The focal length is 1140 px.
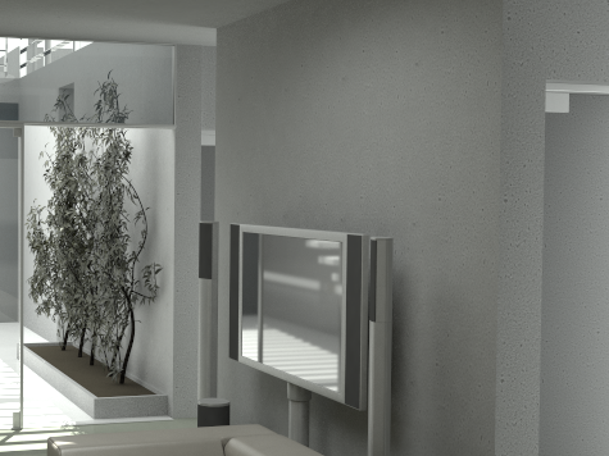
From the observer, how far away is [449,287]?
15.9ft

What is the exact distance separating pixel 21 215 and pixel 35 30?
1260 mm

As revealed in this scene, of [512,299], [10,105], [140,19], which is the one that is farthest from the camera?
[10,105]

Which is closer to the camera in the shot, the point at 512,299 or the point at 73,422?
the point at 512,299

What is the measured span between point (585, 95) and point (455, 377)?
1279mm

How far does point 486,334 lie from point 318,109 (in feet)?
6.01

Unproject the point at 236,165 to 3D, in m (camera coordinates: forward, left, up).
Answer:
(7.01, 0.42, 0.38)

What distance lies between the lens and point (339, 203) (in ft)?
18.9

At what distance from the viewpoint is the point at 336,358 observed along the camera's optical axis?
5.27 meters

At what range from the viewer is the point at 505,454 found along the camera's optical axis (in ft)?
15.0

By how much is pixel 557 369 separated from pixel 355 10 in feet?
6.42

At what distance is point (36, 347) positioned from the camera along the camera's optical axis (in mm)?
10752

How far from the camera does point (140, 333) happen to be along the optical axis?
351 inches

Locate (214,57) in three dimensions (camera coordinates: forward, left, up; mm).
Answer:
(8233, 651, 1242)

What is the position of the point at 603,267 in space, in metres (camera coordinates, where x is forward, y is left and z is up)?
(4.94, -1.23, -0.16)

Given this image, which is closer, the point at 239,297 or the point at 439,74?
the point at 439,74

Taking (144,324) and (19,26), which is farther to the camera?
(144,324)

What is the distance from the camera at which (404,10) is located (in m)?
5.16

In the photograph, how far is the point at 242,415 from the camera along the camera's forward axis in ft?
22.7

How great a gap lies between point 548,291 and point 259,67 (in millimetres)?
2539

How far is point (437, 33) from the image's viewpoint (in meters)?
4.91

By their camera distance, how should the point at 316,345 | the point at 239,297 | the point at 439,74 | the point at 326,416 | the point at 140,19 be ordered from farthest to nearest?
the point at 140,19 → the point at 239,297 → the point at 326,416 → the point at 316,345 → the point at 439,74

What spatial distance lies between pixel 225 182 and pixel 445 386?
108 inches
